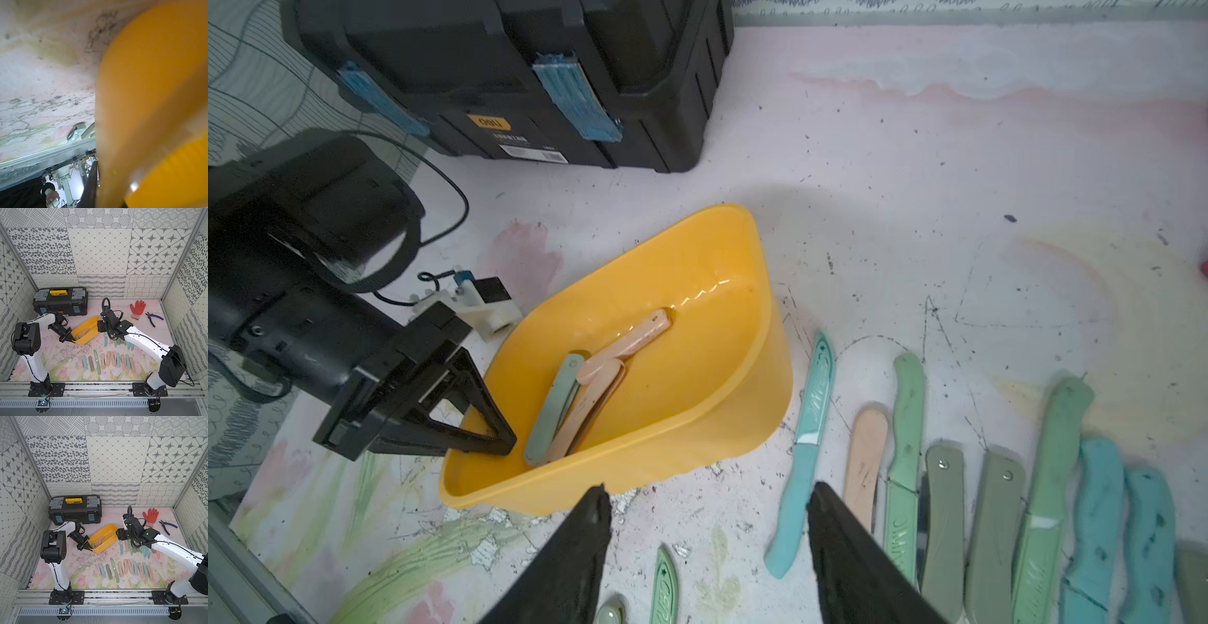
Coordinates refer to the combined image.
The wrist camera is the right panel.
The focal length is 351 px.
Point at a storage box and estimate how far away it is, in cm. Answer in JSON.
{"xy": [722, 427], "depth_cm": 18.2}
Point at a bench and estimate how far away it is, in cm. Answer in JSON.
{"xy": [910, 216], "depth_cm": 30.0}
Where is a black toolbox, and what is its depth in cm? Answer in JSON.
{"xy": [510, 81], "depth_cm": 29.9}
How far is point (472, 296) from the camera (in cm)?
29.5
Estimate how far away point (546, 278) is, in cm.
38.5
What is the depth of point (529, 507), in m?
0.229
